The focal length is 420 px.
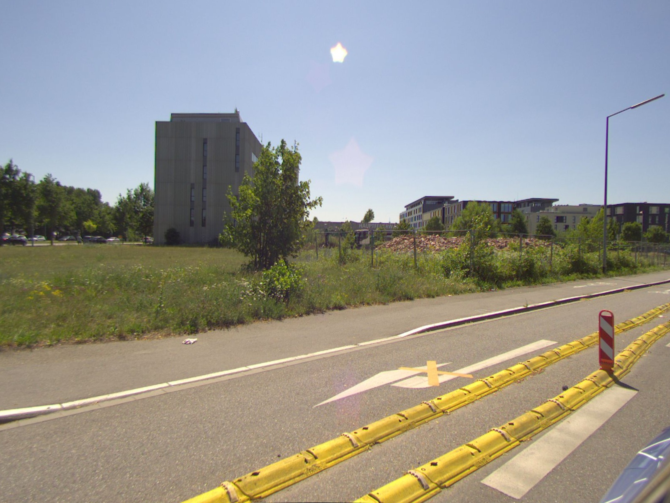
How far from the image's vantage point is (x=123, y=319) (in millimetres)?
6698

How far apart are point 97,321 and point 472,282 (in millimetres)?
10874

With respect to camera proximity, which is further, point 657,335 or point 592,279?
point 592,279

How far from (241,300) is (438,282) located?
691 cm

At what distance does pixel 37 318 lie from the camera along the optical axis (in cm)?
643

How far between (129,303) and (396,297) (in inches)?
248

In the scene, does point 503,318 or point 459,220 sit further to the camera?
point 459,220

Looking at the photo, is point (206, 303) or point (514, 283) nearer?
point (206, 303)

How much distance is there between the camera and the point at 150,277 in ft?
39.8

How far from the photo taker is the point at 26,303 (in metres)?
7.24

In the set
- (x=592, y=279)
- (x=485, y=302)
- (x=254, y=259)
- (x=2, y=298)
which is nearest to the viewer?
(x=2, y=298)

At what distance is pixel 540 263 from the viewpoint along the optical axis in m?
18.2

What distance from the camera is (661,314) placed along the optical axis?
1001 centimetres

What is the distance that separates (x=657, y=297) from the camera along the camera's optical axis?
13677 mm

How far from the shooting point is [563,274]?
61.9 ft

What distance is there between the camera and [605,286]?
16569 millimetres

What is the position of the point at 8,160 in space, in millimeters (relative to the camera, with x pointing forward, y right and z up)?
(49790, -40518, 10815)

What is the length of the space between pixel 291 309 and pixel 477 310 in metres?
4.27

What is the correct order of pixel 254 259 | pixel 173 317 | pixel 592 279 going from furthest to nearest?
pixel 592 279 > pixel 254 259 > pixel 173 317

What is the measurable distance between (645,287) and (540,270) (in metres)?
4.00

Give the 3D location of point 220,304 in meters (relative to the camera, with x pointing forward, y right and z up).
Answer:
(7.60, -2.11, -0.93)

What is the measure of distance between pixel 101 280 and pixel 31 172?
53236mm

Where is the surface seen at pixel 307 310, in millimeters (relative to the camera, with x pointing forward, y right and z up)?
(8640, -571, -1185)
